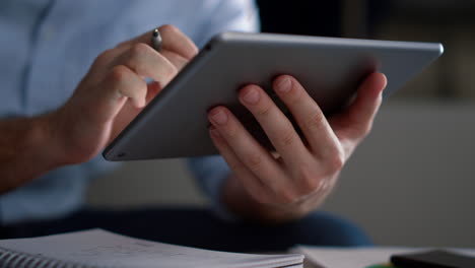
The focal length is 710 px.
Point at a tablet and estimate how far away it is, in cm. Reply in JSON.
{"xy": [259, 66], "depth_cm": 46.5}
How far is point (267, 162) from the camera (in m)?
0.540
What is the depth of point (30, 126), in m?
0.633
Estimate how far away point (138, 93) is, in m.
0.530
